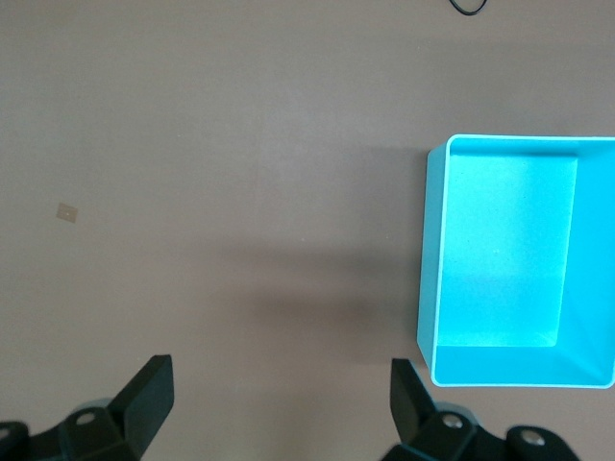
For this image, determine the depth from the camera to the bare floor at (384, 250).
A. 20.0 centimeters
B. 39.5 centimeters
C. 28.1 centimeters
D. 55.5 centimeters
D.

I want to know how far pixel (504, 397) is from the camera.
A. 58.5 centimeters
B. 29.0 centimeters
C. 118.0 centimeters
A.

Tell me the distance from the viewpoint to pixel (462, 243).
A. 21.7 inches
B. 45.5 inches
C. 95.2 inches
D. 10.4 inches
A.

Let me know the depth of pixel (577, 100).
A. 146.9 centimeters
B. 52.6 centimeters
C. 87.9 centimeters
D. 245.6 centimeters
B.

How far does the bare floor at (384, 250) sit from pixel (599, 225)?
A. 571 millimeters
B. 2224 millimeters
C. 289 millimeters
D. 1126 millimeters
C.

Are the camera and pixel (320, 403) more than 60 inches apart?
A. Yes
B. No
B.

